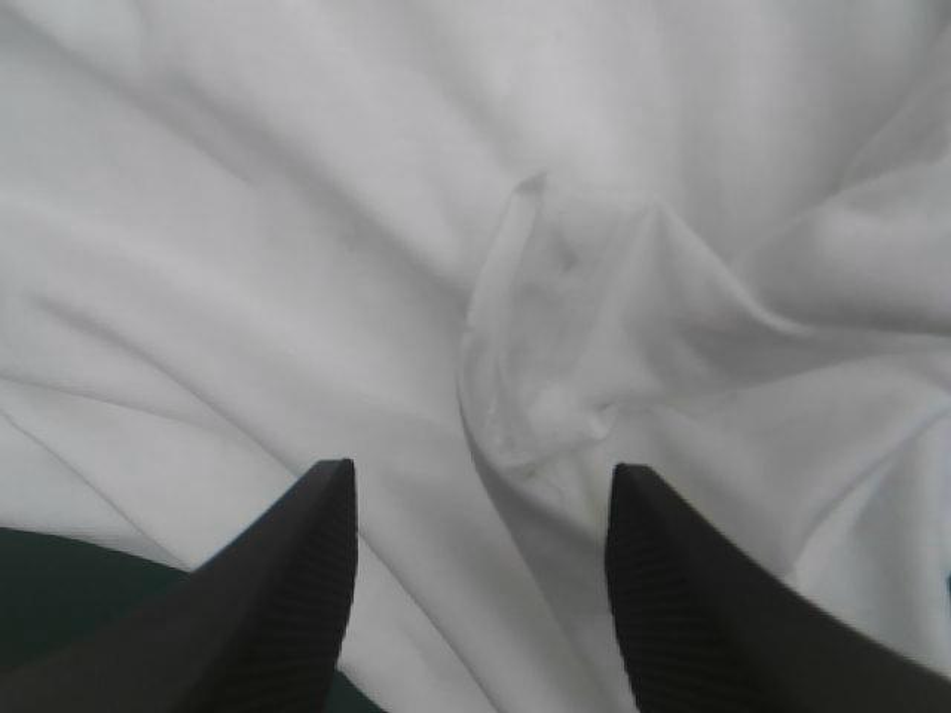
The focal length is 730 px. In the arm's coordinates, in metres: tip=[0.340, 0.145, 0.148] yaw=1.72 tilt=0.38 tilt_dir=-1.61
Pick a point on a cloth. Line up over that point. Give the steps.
Cloth: pixel (256, 193)
Spot straight below the gripper: (545, 426)
Gap right in the picture ≈ -0.081 m
Gap up in the picture ≈ 0.042 m
Picture right, in the arm's axes = (cos(yaw), sin(yaw)) = (cos(1.72), sin(1.72)) = (-0.149, 0.989)
Picture up, in the arm's axes = (-sin(yaw), cos(yaw)) = (-0.989, -0.149)
Move = gap right · picture right + gap up · picture up = -0.081 · (-0.149, 0.989) + 0.042 · (-0.989, -0.149) = (-0.029, -0.086) m
Goal = tip + move = (0.340, 0.145) + (-0.029, -0.086) = (0.311, 0.059) m
Length of the move = √((-0.029)² + (-0.086)²) = 0.091 m
Lined up already (within 0.02 m)? 0.091 ≥ 0.02, so no
